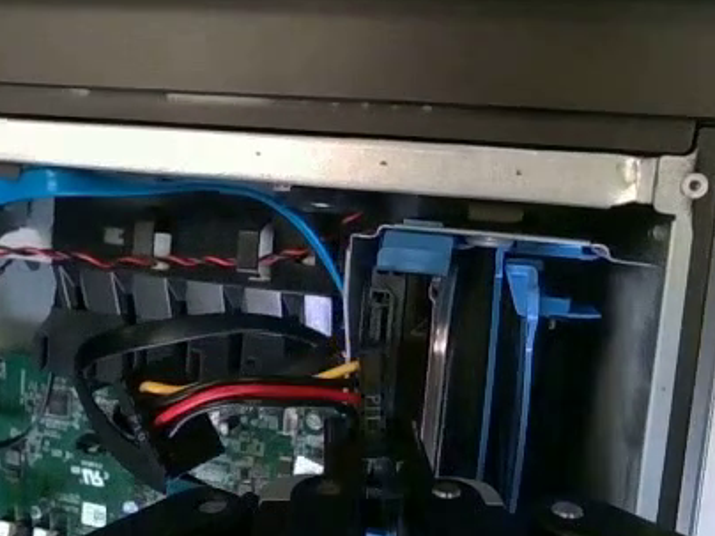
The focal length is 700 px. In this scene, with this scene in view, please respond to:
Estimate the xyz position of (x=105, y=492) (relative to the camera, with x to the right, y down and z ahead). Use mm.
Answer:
(-125, 112, 340)

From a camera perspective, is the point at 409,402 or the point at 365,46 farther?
the point at 409,402

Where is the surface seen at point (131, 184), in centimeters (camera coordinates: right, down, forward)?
(-5.9, -2.2, 17.8)

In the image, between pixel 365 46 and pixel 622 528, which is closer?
pixel 622 528

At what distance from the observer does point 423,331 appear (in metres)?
0.171

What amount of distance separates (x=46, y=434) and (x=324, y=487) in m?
0.281

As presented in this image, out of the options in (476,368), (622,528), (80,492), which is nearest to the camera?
(622,528)

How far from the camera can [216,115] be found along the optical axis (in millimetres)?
156

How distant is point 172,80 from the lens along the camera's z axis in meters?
0.155

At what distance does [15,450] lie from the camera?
0.346 m

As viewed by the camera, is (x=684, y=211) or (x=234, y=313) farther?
(x=234, y=313)

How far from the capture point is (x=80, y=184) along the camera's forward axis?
172 millimetres

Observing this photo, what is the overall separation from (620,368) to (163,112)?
135 millimetres

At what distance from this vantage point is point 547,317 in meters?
0.191

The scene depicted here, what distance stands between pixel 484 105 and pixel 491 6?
2.1 cm

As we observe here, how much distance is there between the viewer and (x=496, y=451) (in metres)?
0.204

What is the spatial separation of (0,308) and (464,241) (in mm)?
279

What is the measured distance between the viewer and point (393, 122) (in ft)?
0.488

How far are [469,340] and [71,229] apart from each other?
14.2 cm

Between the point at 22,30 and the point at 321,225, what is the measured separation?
0.097 m

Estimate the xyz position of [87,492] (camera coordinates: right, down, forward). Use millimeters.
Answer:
(-135, 113, 342)

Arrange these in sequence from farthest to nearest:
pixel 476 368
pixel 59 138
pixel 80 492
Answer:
pixel 80 492
pixel 476 368
pixel 59 138

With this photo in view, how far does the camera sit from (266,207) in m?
0.221
